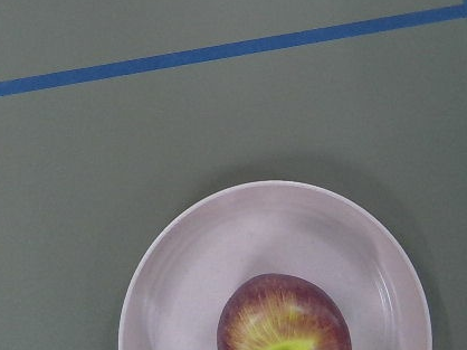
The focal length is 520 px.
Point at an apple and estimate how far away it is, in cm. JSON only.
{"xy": [283, 333], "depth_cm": 28.3}
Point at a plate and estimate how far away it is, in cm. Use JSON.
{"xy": [298, 229], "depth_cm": 35.6}
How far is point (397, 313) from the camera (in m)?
0.349
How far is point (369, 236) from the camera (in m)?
0.345
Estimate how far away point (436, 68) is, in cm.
38.1
